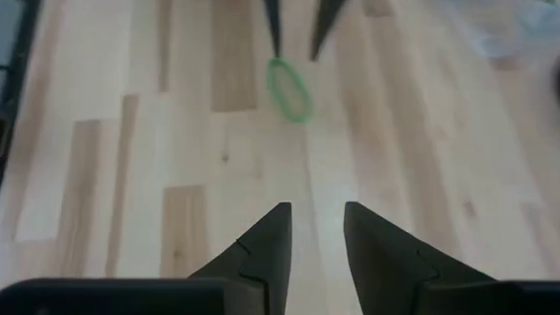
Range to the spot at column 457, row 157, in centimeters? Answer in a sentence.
The camera is separated from the spot at column 457, row 157 by 31.0cm.
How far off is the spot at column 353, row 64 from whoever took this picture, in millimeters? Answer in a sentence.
The depth of the spot at column 353, row 64 is 346mm.
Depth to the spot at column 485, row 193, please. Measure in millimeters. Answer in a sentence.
The depth of the spot at column 485, row 193 is 297mm.
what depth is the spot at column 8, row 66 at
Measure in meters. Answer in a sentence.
From where the picture was taken, the spot at column 8, row 66 is about 0.332m away.
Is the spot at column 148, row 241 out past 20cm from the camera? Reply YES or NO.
YES
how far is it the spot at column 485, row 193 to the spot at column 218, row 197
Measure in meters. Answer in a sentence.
Measured point to point, the spot at column 485, row 193 and the spot at column 218, row 197 are 0.249m apart.
